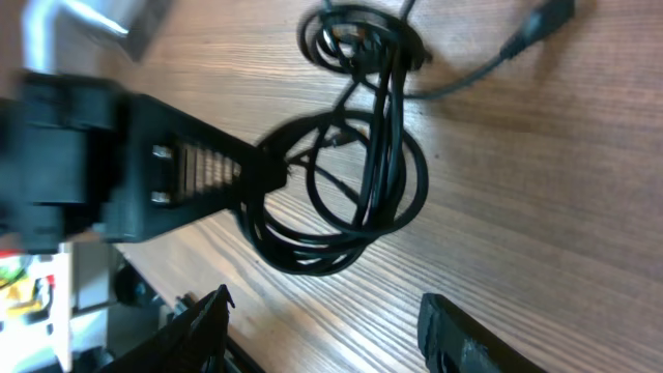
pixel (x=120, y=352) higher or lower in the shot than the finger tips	Lower.
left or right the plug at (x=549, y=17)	Right.
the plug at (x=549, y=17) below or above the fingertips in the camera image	Above.
